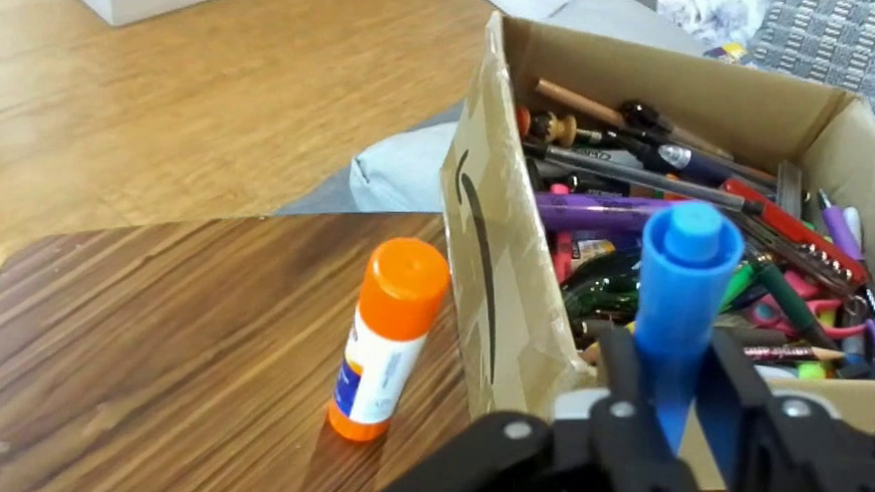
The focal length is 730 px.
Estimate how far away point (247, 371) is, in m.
0.310
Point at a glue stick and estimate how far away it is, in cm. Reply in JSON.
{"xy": [383, 356], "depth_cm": 25.8}
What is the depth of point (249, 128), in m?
1.764
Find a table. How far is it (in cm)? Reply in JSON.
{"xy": [144, 386], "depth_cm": 29.2}
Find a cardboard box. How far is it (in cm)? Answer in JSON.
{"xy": [516, 348], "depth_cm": 28.0}
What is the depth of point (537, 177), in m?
0.365
